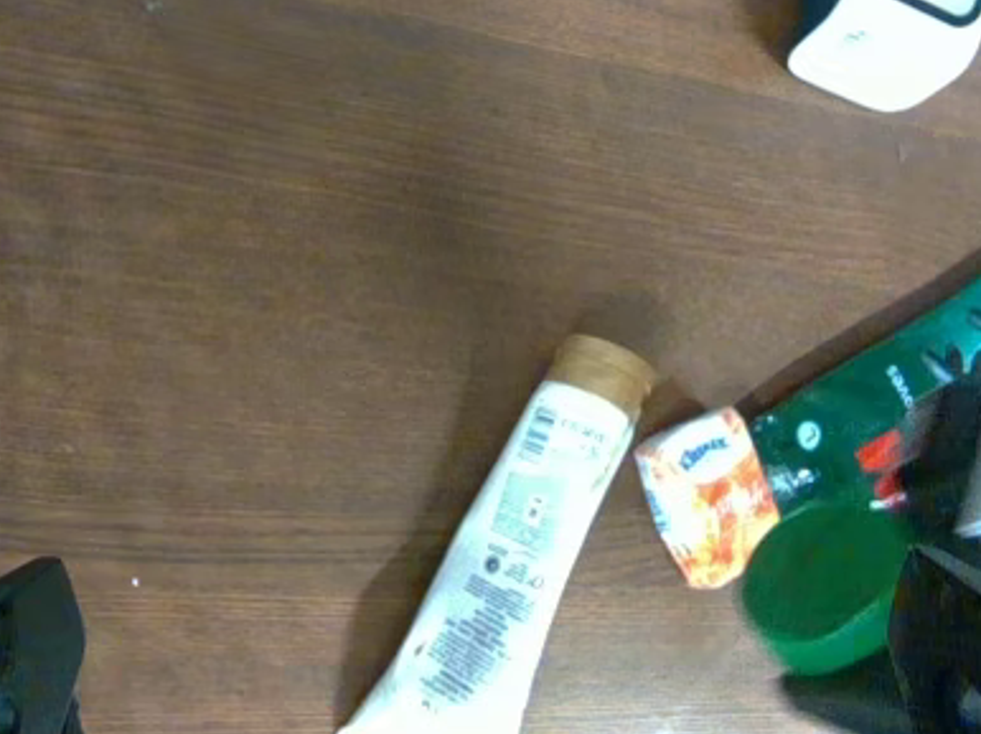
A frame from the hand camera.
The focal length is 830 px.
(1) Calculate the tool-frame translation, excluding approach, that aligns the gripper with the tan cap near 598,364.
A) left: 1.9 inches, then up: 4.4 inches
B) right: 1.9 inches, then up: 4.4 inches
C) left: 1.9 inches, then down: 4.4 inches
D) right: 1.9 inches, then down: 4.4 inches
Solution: D
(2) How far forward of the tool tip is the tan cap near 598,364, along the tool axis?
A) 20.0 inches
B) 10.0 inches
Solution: B
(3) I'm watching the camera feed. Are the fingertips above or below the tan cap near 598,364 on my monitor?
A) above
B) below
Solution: B
